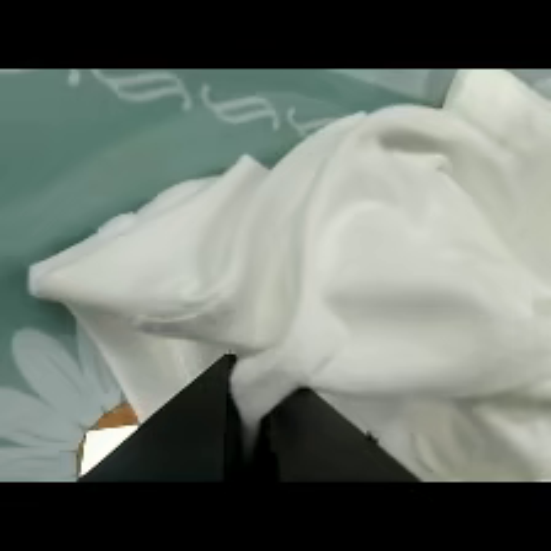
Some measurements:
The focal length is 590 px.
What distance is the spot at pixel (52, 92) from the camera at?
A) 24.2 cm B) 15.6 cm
B) 15.6 cm

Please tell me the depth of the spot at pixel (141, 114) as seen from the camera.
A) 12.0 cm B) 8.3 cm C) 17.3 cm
C) 17.3 cm

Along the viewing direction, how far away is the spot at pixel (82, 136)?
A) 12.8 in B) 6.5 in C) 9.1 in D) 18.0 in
B) 6.5 in

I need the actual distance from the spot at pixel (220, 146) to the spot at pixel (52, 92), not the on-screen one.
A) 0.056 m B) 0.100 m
A) 0.056 m

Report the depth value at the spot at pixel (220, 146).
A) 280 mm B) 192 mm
B) 192 mm

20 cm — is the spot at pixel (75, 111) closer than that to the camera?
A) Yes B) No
A) Yes

